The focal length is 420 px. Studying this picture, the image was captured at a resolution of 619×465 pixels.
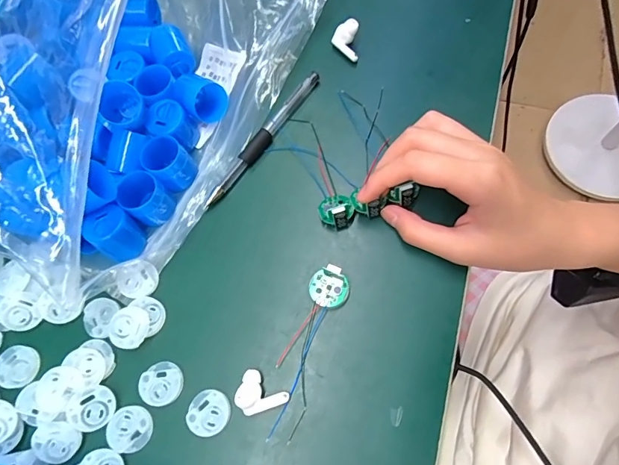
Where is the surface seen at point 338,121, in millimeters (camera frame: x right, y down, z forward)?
(22, -85, 318)

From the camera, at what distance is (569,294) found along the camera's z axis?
33.2cm

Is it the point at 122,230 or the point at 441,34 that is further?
the point at 441,34

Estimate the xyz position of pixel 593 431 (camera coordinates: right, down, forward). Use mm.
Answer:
(222, 156, 320)

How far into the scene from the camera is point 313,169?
12.05 inches

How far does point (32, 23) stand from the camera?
247 millimetres

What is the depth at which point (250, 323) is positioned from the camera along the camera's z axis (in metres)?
0.274

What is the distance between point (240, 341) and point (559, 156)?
3.582ft

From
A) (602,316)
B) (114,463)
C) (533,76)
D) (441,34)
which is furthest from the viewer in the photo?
(533,76)

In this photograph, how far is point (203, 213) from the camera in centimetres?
29.8

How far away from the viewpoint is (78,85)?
25.6cm

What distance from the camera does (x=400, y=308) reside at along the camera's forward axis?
26.7cm

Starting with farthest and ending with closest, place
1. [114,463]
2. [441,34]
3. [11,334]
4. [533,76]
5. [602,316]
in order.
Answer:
[533,76] → [602,316] → [441,34] → [11,334] → [114,463]

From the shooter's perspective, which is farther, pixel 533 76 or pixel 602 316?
pixel 533 76

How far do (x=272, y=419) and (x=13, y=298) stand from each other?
19.0 cm

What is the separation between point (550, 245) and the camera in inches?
9.66

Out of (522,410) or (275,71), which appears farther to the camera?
(522,410)

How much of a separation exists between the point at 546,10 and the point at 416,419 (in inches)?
60.90

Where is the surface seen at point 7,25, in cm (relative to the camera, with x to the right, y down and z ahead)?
(-17.6, -12.0, 24.5)

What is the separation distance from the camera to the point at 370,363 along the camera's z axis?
0.256 meters

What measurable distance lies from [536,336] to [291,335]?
0.866 ft

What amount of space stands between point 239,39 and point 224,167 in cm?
9.2

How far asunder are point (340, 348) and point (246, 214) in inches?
4.45
